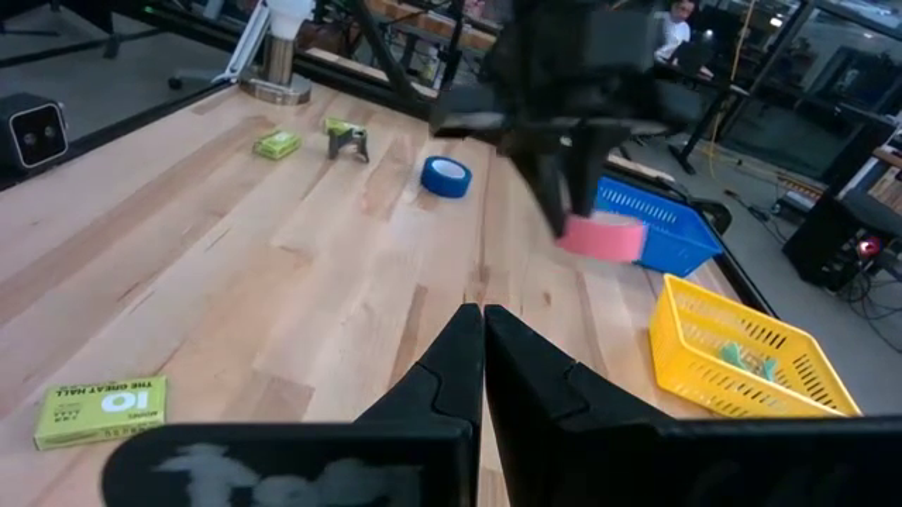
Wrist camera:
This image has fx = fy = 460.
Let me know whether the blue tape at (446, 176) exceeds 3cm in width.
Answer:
yes
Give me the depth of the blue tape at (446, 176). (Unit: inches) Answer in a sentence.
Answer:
The blue tape at (446, 176) lies at roughly 21.5in from the camera.
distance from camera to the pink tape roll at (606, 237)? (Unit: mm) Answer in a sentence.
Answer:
The depth of the pink tape roll at (606, 237) is 303mm.
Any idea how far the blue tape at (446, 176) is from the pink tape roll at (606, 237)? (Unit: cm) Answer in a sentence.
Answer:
The distance from the blue tape at (446, 176) to the pink tape roll at (606, 237) is 27.6cm.
